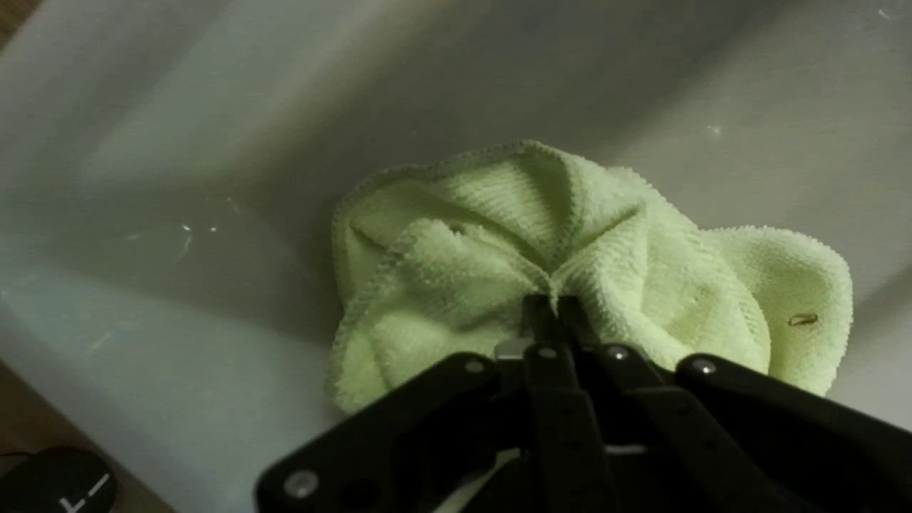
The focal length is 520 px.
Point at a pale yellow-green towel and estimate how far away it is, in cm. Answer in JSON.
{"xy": [504, 223], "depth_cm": 16.6}
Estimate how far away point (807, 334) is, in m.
0.185
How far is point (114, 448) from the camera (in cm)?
12.4
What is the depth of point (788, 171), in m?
0.198
